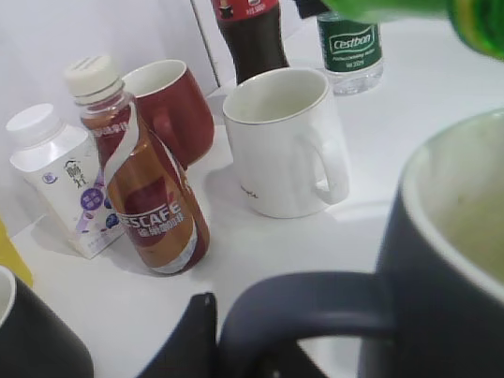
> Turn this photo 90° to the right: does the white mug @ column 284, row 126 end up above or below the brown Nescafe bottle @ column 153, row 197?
below
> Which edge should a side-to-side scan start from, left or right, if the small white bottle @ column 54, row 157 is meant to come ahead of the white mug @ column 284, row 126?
left
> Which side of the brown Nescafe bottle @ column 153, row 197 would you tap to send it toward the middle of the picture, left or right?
left
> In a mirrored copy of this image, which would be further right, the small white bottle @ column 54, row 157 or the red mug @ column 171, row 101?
the small white bottle
